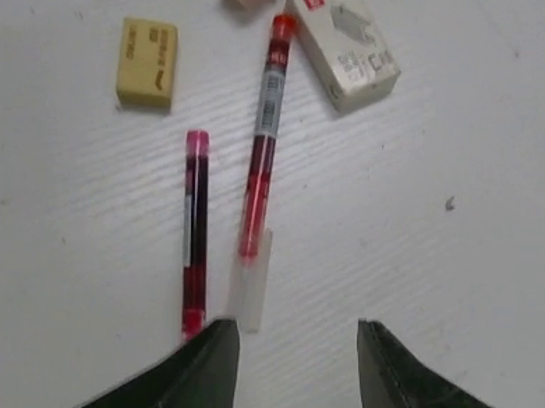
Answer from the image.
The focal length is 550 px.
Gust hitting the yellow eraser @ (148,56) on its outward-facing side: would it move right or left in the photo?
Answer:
right
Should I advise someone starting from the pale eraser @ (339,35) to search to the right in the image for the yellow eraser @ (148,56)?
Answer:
no
